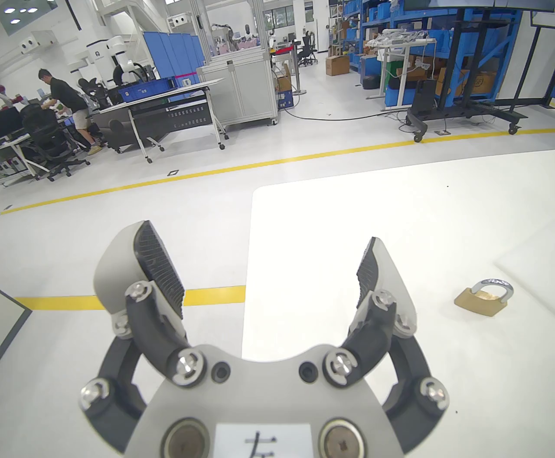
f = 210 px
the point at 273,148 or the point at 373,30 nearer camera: point at 273,148
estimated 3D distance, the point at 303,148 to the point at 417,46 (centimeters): 183
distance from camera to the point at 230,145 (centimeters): 272
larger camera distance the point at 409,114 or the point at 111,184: point at 111,184
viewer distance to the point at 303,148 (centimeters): 232
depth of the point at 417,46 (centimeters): 221
